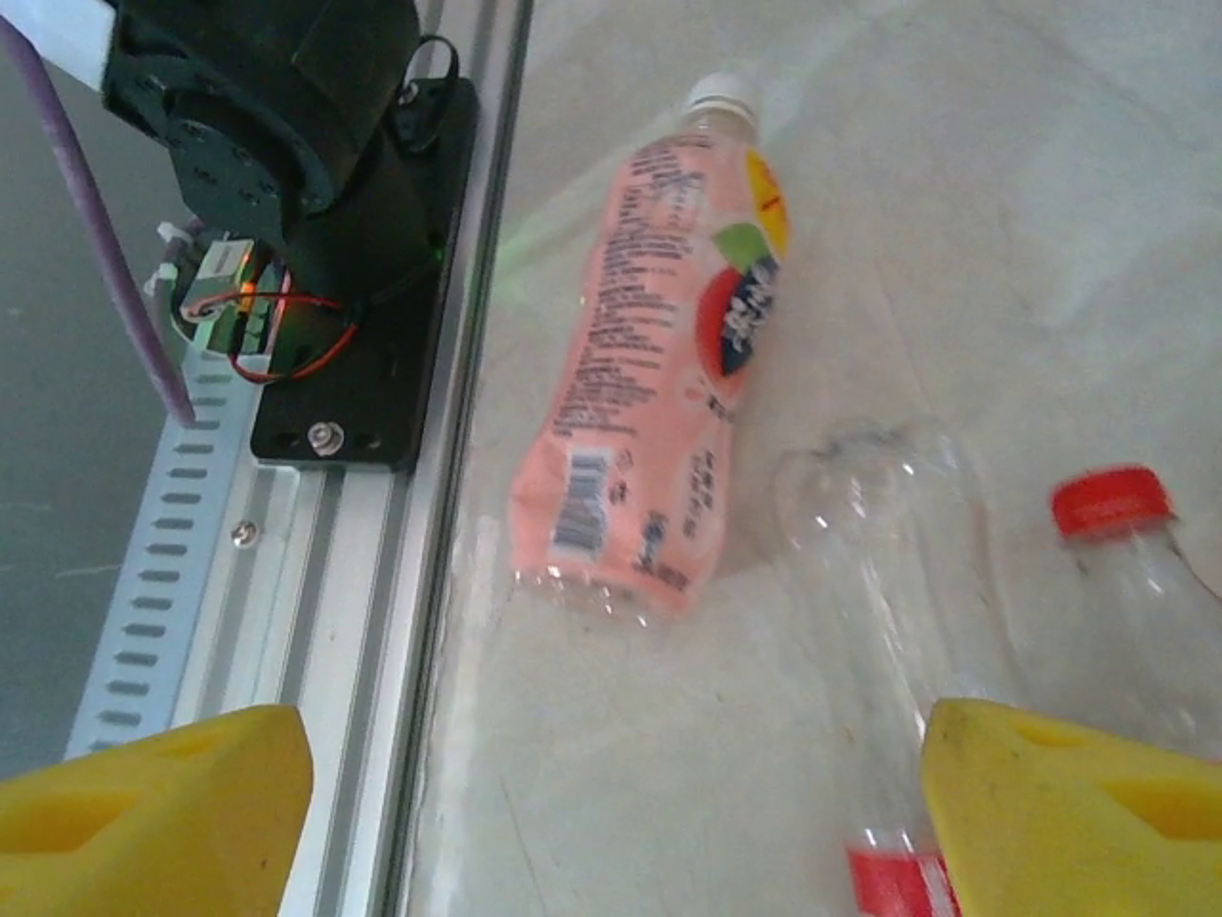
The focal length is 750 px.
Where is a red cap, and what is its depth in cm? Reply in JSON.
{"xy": [1112, 501], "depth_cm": 21.7}
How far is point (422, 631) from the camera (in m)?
0.276
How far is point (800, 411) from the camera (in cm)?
28.6
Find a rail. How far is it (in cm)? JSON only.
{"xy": [382, 631], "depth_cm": 27.6}
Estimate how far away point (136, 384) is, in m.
0.347
